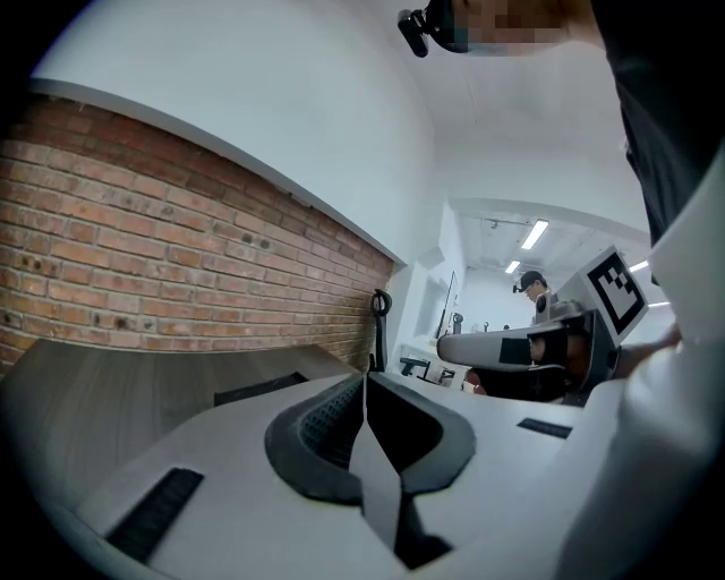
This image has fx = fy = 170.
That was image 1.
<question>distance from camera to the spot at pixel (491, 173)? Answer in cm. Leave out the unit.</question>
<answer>114.9</answer>
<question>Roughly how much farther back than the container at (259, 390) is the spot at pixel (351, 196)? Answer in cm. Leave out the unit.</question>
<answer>39.7</answer>
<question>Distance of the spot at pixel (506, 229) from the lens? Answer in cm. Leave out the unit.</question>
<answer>284.0</answer>
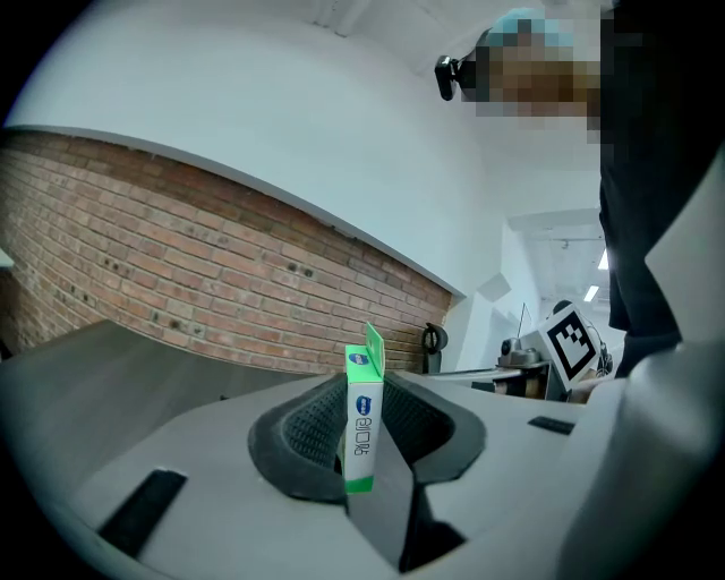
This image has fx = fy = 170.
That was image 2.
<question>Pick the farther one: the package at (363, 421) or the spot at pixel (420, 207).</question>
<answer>spot at pixel (420, 207)</answer>
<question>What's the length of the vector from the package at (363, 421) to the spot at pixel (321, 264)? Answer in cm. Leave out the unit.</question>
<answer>68.7</answer>
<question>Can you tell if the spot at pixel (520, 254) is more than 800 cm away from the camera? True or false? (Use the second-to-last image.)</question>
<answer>false</answer>
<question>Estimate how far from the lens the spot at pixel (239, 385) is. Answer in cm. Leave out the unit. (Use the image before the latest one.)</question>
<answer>40.1</answer>
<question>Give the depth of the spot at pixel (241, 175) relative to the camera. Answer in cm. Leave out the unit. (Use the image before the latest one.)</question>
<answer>46.1</answer>
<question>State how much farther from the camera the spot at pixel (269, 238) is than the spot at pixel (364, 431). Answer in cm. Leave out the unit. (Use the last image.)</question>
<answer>51.2</answer>
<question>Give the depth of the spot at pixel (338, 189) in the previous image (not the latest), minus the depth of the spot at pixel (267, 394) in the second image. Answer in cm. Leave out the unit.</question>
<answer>59.1</answer>
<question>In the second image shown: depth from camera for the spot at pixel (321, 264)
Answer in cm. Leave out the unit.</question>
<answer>72.9</answer>
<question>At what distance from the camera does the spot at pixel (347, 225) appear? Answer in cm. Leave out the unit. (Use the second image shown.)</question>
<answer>65.9</answer>
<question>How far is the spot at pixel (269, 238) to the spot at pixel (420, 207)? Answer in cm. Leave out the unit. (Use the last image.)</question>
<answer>75.2</answer>
